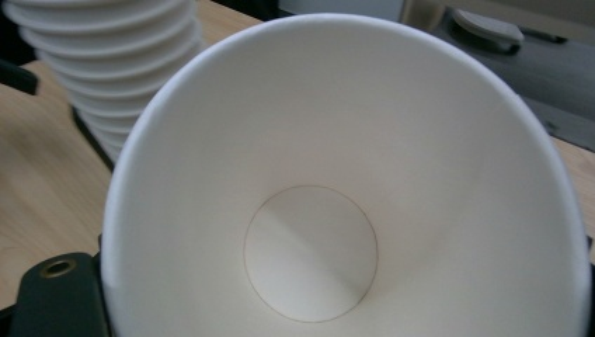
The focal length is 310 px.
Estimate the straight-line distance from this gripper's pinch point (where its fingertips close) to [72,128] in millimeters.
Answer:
388

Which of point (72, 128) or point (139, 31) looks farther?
point (72, 128)

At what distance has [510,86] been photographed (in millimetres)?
1396

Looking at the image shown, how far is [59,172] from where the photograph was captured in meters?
0.33

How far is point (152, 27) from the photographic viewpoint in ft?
0.51

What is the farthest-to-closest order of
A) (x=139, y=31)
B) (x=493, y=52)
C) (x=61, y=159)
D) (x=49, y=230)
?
(x=493, y=52), (x=61, y=159), (x=49, y=230), (x=139, y=31)

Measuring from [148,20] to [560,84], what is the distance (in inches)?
71.96

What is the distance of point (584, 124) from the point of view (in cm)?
123.0

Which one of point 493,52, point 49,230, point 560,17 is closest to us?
point 49,230

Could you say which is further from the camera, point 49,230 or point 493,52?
point 493,52

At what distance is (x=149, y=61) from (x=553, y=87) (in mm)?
1779

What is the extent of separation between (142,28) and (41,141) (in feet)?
0.99

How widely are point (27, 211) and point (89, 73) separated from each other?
0.22 m

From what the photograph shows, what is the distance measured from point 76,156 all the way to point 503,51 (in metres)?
1.93

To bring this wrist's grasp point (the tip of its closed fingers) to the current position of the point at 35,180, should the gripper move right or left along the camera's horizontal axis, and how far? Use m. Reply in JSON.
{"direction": "left", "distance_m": 0.283}

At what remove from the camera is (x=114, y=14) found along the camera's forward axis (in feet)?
0.47

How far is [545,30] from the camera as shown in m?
1.09

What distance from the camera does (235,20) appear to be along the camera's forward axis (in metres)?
0.56

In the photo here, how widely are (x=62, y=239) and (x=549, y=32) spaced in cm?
148.7

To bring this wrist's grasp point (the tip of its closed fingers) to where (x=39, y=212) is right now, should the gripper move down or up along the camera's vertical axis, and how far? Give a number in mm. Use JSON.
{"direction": "down", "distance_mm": 36}

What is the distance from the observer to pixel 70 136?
1.183ft

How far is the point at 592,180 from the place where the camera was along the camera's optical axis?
1.052 feet

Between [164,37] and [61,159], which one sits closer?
[164,37]

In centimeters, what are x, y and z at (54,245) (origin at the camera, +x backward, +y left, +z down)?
(-27.0, 21.7, 6.9)

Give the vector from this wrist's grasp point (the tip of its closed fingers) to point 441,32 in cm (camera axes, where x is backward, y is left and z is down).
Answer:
(-161.7, -81.5, -77.7)

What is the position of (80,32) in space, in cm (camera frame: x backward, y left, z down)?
(-14.4, 10.3, -6.4)

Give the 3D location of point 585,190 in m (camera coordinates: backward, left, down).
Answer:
(-0.312, -0.298, 0.023)
